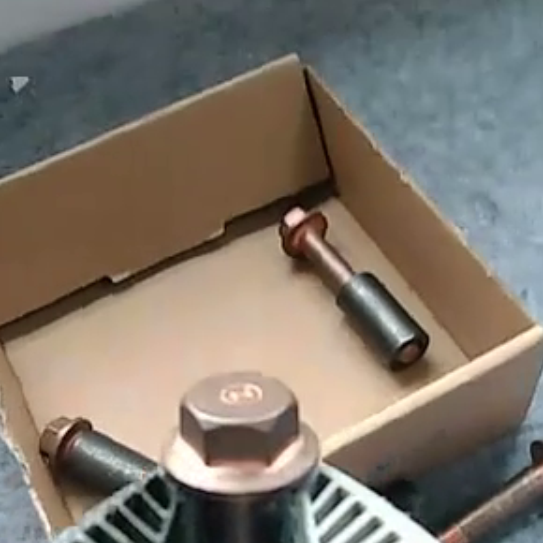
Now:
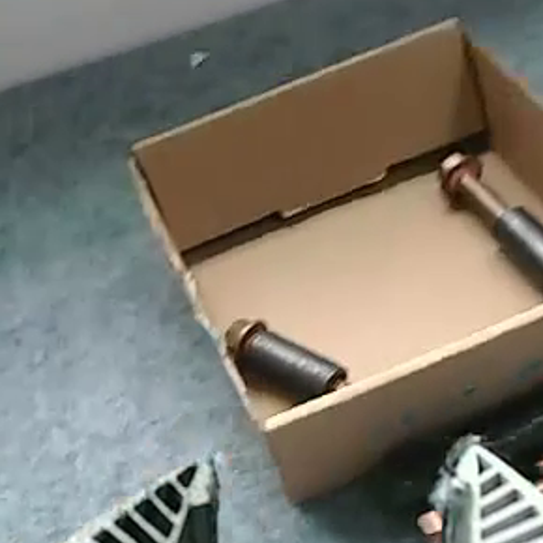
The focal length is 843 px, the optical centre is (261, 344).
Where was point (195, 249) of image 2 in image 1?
[11, 324]
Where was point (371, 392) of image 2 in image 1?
hidden
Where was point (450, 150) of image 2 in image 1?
[292, 203]
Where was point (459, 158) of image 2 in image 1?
[302, 214]
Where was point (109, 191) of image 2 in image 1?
out of view
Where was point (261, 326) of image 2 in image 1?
[83, 425]
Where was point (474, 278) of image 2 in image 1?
[319, 351]
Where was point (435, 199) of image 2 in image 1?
[278, 256]
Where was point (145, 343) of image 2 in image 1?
out of view
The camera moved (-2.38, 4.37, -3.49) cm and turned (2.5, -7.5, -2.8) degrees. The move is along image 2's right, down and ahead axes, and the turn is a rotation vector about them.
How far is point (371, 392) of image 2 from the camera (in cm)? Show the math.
Match in image 1: hidden, so can't triangulate
Estimated depth ≈ 25.4 cm
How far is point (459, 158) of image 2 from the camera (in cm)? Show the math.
Match in image 1: (302, 214)
Lens distortion: small
Without the rotation = (302, 214) rotated by (-2.5, 7.5, 2.8) degrees = (419, 255)
Disparity in y = 255 - 158 = 97 px
Pixels from centre = 255 - 344 = -89 px
Depth = (focal length · move down - pixels from centre · move ahead) / disparity = (843 · 4.37 - (-89) · (-3.49)) / 97 = (3683.91 - 310.61) / 97 = 3373.3 / 97 = 34.8 cm
